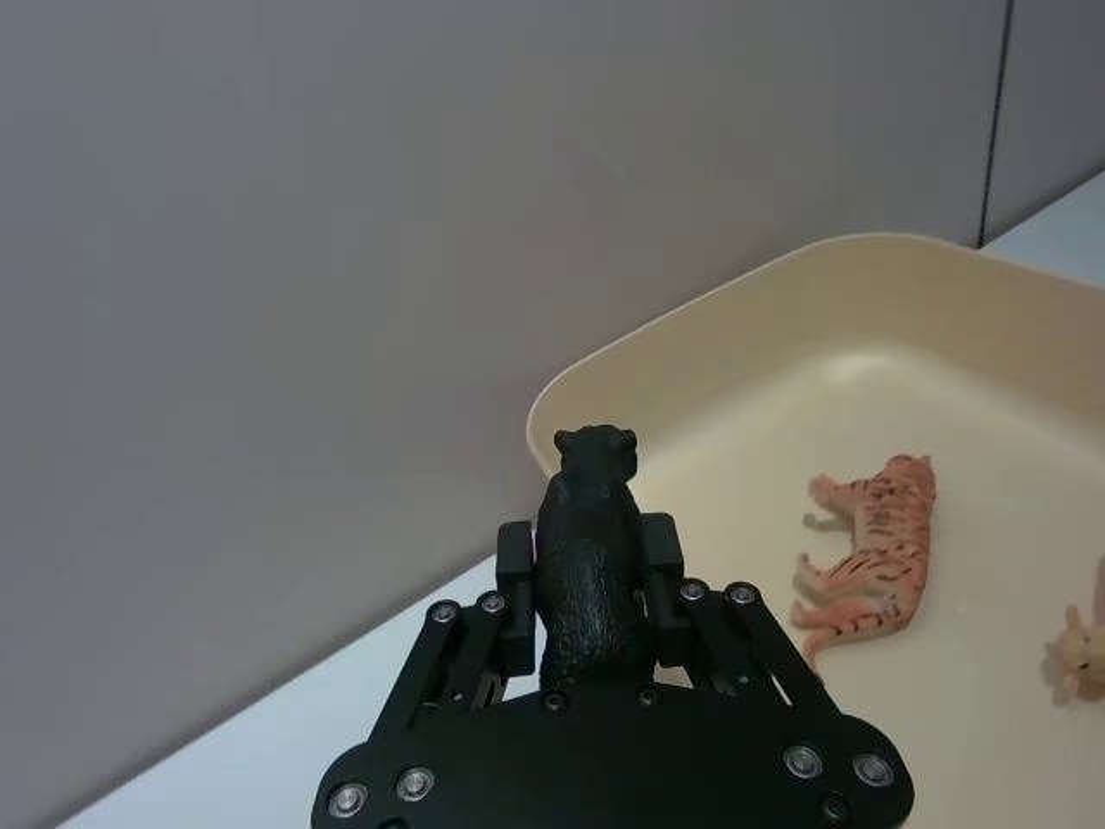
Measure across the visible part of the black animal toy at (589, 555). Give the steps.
Actual size ≈ 2.5 cm
Edge pixels: (537, 559), (641, 553)
Apparent size = √((641 - 537)² + (559 - 553)²) = 104 px
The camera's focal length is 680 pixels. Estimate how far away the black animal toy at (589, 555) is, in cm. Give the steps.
Depth = focal length × actual size / apparent size = 680 × 2.5 / 104 = 16.3 cm
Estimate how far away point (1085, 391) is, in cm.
32.7
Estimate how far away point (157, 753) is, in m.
0.313
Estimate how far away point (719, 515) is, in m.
0.346
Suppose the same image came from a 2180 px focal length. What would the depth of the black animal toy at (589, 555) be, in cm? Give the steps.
Depth = focal length × actual size / apparent size = 2180 × 2.5 / 104 = 52.4 cm
